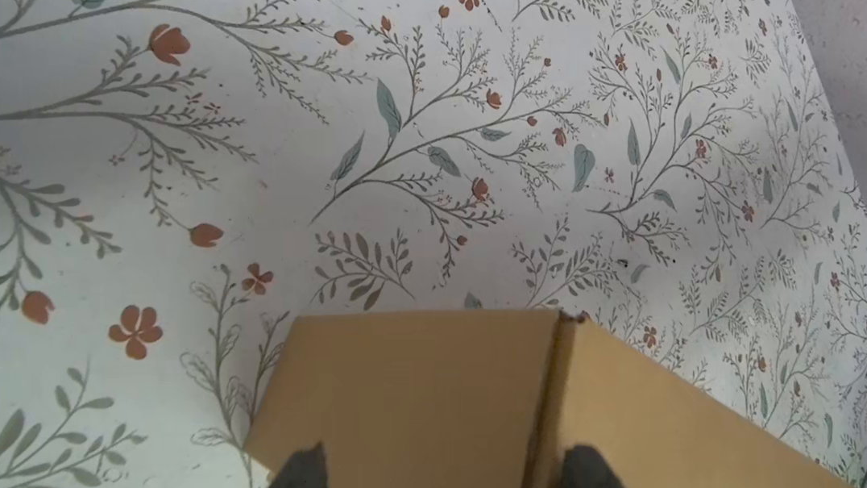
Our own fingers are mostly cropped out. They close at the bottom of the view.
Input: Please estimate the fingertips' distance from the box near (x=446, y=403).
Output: 1.9 cm
